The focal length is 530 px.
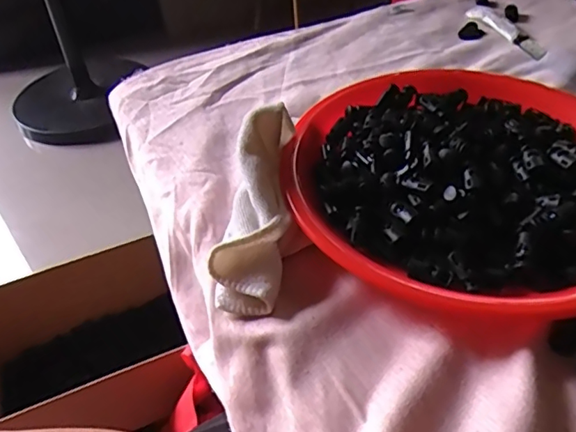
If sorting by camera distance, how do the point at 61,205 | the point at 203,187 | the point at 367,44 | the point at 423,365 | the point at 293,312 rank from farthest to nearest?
the point at 61,205, the point at 367,44, the point at 203,187, the point at 293,312, the point at 423,365

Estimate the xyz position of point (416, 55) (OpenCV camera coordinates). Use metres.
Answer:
(0.130, -0.163, 0.550)

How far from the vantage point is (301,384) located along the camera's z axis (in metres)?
0.299

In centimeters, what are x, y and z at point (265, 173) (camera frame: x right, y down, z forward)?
(-1.6, -2.9, 37.0)

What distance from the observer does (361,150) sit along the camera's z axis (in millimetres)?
414

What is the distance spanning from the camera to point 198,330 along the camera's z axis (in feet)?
1.318

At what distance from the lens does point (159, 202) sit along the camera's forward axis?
43.2 cm

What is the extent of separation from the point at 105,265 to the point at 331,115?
529 mm

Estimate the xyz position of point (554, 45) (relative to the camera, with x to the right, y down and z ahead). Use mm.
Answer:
(263, -168, 544)

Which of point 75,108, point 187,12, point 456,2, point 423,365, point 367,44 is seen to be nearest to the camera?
point 423,365

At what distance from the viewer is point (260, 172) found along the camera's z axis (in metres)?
0.366

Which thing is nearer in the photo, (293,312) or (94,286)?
(293,312)

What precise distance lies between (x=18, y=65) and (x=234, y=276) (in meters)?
1.600

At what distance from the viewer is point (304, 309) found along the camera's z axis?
0.333 meters

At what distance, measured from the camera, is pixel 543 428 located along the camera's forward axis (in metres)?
0.270

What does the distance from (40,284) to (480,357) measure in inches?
26.85

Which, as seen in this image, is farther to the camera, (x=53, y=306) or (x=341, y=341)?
(x=53, y=306)

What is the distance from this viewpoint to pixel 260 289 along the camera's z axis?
328mm

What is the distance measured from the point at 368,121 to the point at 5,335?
655mm

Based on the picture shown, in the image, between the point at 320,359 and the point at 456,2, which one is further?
the point at 456,2

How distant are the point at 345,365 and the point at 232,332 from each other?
7.2 centimetres

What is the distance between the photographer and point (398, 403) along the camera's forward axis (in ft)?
0.928

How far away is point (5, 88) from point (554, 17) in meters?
1.343
